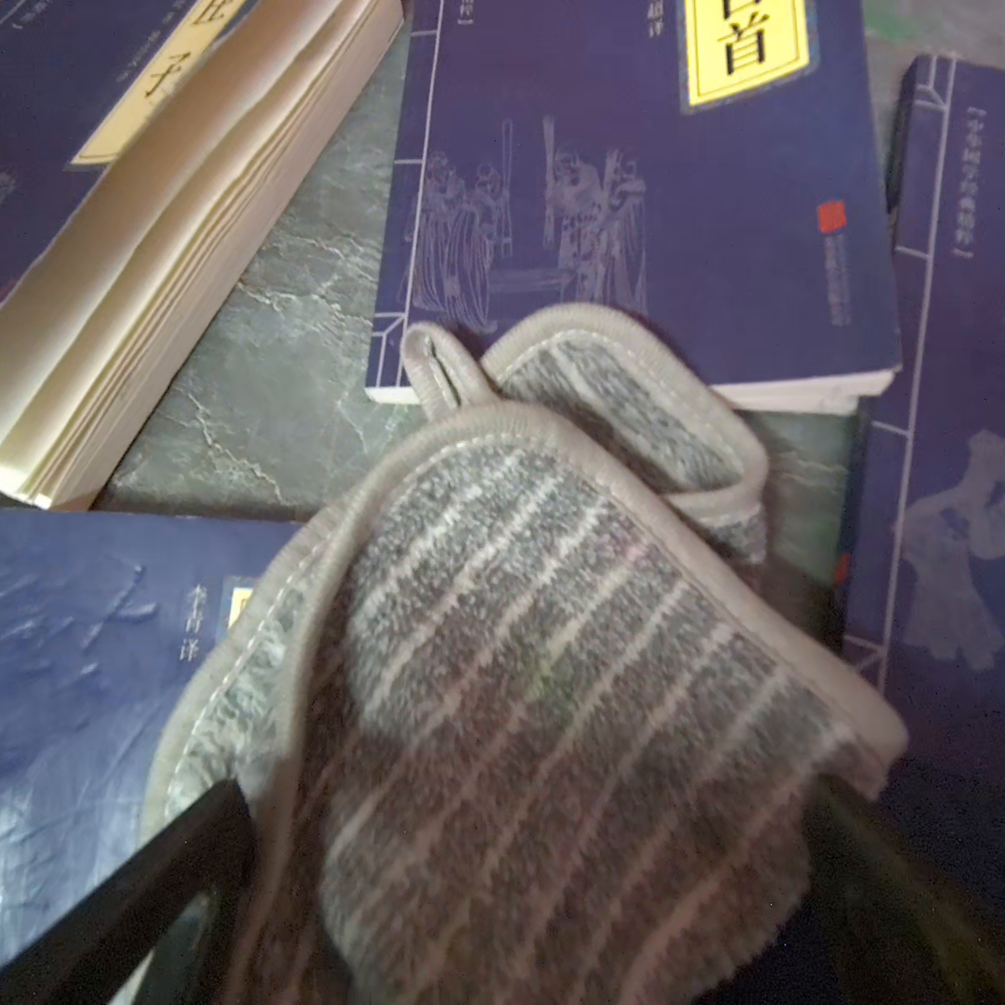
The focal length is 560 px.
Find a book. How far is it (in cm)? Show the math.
Position in the image: (635, 158)
Endpoints: (391, 195), (885, 207)
Size in pixels = √((885 - 391)² + (207 - 195)²) = 494 px
Actual size ≈ 13.3 cm
Depth = focal length · actual size / size in pixels = 560 · 13.3 / 494 = 15.1 cm
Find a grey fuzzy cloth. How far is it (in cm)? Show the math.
Position in the image: (523, 727)
Endpoints: (272, 564), (802, 893)
Size in pixels = √((802 - 272)² + (893 - 564)²) = 624 px
Actual size ≈ 11.5 cm
Depth = focal length · actual size / size in pixels = 560 · 11.5 / 624 = 10.3 cm
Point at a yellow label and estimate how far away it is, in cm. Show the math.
Position in the image: (746, 39)
Endpoints: (685, 53), (809, 48)
Size in pixels = √((809 - 685)² + (53 - 48)²) = 124 px
Actual size ≈ 3.3 cm
Depth = focal length · actual size / size in pixels = 560 · 3.3 / 124 = 14.9 cm
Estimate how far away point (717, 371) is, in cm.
14.2
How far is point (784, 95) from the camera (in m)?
0.151
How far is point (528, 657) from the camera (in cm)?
11.4
